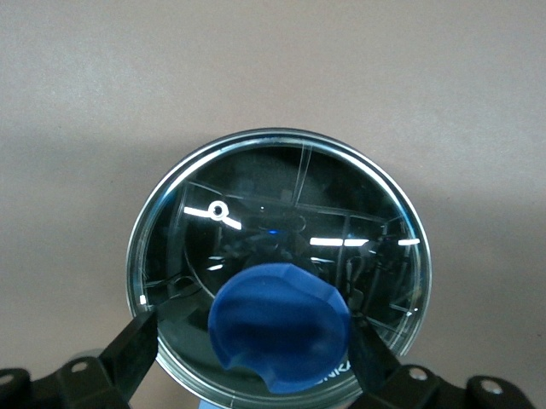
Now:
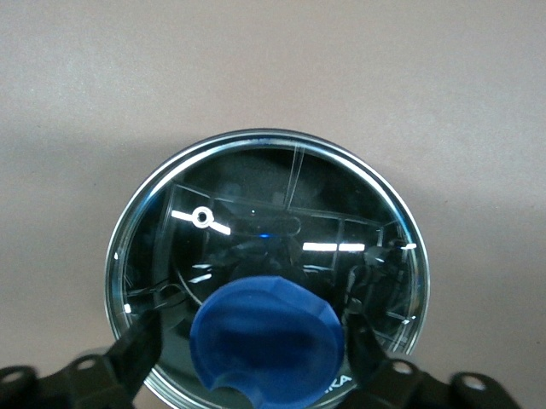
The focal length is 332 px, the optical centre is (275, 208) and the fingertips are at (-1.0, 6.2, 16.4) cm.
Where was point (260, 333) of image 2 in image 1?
[272, 316]
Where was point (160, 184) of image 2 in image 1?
[177, 181]
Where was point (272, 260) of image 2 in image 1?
[283, 250]
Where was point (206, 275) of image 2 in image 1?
[220, 265]
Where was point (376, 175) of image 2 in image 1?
[381, 171]
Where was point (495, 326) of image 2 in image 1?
[496, 319]
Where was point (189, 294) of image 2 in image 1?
[201, 286]
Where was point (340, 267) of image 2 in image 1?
[346, 259]
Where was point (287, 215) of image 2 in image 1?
[295, 211]
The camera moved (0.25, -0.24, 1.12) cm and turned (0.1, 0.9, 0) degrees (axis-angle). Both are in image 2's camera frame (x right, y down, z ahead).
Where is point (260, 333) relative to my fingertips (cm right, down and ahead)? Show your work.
In image 1: (272, 316)
Lens distortion: small
Without the rotation = (272, 316) rotated by (-0.1, -0.9, 0) degrees = (267, 317)
Shift in y = 317 - 333 = -16 px
Pixels from centre = 317 - 208 = 109 px
Depth = (focal length · move down - pixels from centre · move ahead) / shift = (332 · (-0.24) - 109 · 1.12) / (-16) = (-79.68 - 122.08) / (-16) = -201.76 / (-16) = 12.6 cm
Right of the camera = (x - centre x) · depth / focal length = (260 - 275) · 12.6 / 332 = -0.6 cm
Down from the camera = (y - centre y) · depth / focal length = (333 - 208) · 12.6 / 332 = 4.7 cm
From the fingertips = (right, down, depth) - fingertips = (-0.6, 4.7, 12.6) - (-1.0, 6.2, 16.4) = (0.4, -1.5, -3.8) cm
Between the fingers? maybe
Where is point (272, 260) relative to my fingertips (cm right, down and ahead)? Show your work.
In image 1: (283, 250)
Lens distortion: small
Without the rotation = (283, 250) rotated by (-0.1, -0.9, 0) degrees = (278, 251)
Shift in y = 251 - 260 = -9 px, too small to triangulate
Depth ≈ 19.9 cm
Right of the camera = (x - centre x) · depth / focal length = (272 - 275) · 19.9 / 332 = -0.2 cm
Down from the camera = (y - centre y) · depth / focal length = (260 - 208) · 19.9 / 332 = 3.1 cm
From the fingertips = (right, down, depth) - fingertips = (-0.2, 3.1, 19.9) - (-1.0, 6.2, 16.4) = (0.8, -3.1, 3.5) cm
Between the fingers? no
